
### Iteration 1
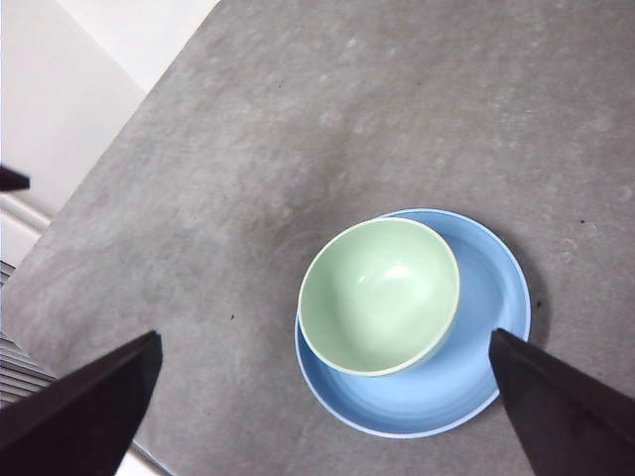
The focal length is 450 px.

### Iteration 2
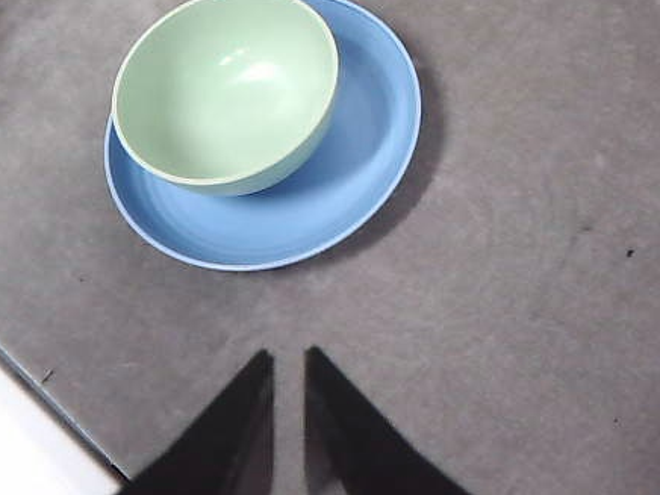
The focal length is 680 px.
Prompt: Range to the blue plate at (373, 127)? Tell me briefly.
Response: Looks like 416 mm.

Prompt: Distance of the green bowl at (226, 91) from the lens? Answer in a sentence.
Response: The depth is 439 mm.

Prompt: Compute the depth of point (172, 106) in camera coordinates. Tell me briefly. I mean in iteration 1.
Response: Around 808 mm.

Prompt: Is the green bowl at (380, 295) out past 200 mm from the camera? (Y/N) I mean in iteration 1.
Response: Y

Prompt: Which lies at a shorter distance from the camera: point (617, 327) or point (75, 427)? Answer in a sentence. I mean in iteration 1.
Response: That would be point (75, 427).

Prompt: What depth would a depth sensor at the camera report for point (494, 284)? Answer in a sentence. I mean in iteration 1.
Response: I'd estimate 372 mm.

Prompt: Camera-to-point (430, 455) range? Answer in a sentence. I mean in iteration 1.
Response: It's roughly 334 mm from the lens.

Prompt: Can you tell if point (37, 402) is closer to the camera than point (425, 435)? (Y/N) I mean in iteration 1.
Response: Y

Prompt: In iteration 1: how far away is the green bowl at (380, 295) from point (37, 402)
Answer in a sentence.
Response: The distance is about 346 mm.

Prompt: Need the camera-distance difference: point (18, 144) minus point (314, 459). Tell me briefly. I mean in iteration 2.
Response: 359 mm.

